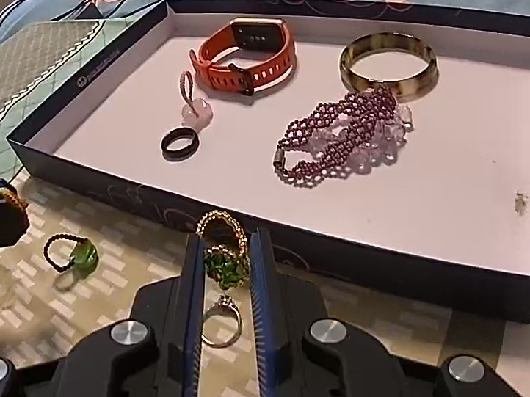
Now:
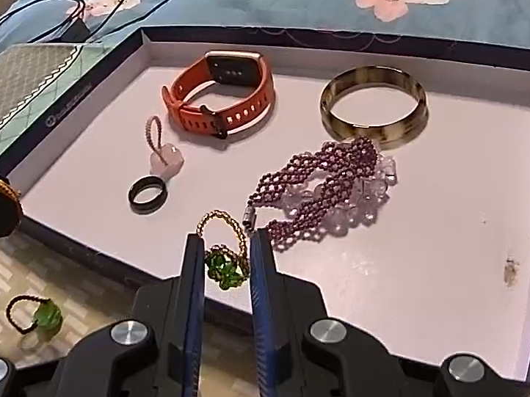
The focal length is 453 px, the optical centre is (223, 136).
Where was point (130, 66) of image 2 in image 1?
[156, 35]
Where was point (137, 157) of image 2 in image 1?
[170, 109]
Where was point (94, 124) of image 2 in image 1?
[121, 87]
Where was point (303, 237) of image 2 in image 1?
[330, 175]
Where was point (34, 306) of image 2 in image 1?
[71, 245]
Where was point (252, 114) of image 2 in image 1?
[276, 73]
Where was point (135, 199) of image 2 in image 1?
[168, 148]
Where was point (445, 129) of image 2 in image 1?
[454, 88]
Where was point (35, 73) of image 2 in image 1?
[57, 46]
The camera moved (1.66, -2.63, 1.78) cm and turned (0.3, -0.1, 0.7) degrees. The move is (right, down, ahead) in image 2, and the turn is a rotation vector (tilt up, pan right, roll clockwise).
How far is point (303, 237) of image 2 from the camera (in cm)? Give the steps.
Same point in image 1: (330, 175)
Lens distortion: small
With the camera's turn undone = (330, 175) rotated by (-0.3, 0.1, -0.7) degrees = (331, 176)
Shift in y = 176 − 237 = -61 px
Pixels from centre = 176 − 136 = 40 px
Depth = (focal length × move down − pixels from centre × move ahead) ÷ shift = (453 × (-2.63) − 40 × 1.78) ÷ (-61) = (-1191.39 − 71.2) ÷ (-61) = -1262.59 ÷ (-61) = 20.7 cm
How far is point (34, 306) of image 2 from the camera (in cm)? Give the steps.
Same point in image 1: (71, 245)
Lens distortion: too large to triangulate
Estimated depth ≈ 20.7 cm
